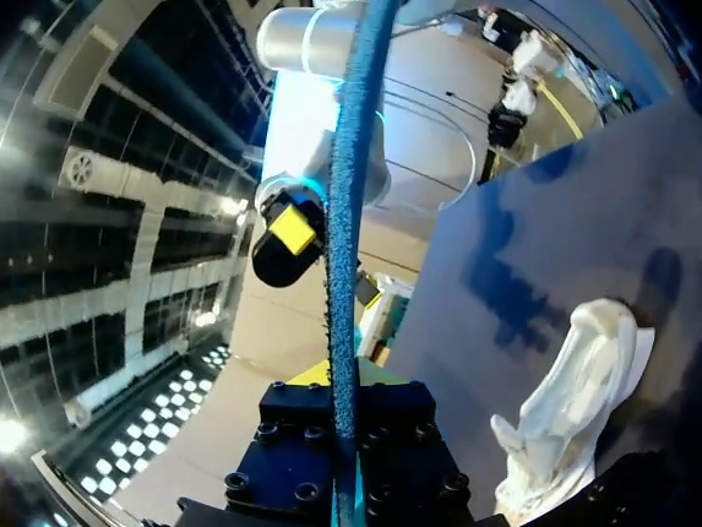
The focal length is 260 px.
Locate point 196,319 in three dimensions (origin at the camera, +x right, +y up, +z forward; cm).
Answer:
(-435.4, -159.7, 628.7)

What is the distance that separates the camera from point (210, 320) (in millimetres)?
6917

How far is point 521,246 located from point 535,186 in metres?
0.131

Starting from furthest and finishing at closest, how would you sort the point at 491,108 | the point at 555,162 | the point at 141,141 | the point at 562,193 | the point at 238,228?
the point at 238,228, the point at 141,141, the point at 491,108, the point at 555,162, the point at 562,193

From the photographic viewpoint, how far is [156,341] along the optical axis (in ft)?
15.780

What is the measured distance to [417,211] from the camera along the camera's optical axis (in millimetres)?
2102

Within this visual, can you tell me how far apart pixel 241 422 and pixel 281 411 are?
2565 mm

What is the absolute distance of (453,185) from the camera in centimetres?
209.4

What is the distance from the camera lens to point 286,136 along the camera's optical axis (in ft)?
5.022

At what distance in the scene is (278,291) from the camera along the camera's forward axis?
236.4 centimetres

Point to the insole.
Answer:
[348, 204]

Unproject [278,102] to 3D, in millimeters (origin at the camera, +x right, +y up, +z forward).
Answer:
(-454, 1014, 1361)

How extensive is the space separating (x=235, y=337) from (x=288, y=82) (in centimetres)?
244.0

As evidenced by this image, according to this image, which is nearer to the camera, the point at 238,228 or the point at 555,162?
the point at 555,162

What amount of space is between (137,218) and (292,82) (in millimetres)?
4375

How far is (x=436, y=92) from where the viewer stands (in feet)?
6.316

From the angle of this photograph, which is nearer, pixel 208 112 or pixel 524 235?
pixel 524 235

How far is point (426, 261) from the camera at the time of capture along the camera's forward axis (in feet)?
3.163
